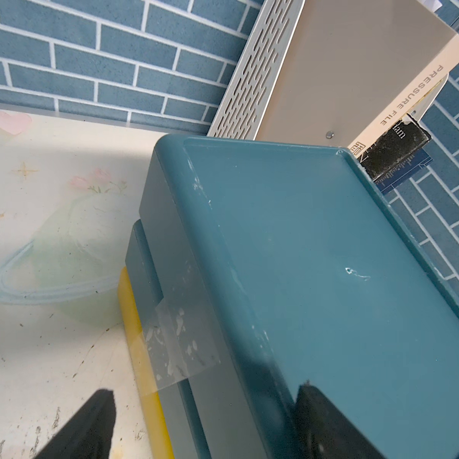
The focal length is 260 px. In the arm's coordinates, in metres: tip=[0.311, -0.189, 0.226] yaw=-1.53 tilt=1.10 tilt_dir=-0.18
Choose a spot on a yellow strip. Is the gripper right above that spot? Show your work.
Yellow strip: pixel (155, 423)
Going straight down, the gripper lands at: (121, 414)
Gap right in the picture ≈ 0.026 m
Gap up in the picture ≈ -0.007 m
Picture right, in the arm's axes = (cos(yaw), sin(yaw)) = (cos(-1.53), sin(-1.53)) = (0.041, -0.999)
Picture up, in the arm's axes = (-sin(yaw), cos(yaw)) = (0.999, 0.041)
Move = gap right × picture right + gap up × picture up = 0.026 × (0.041, -0.999) + (-0.007) × (0.999, 0.041) = (-0.006, -0.026) m
Goal = tip + move = (0.311, -0.189) + (-0.006, -0.026) = (0.305, -0.215) m
Distance to move = √((-0.006)² + (-0.026)²) = 0.027 m
Lined up (within 0.02 m)? 0.027 ≥ 0.02, so no
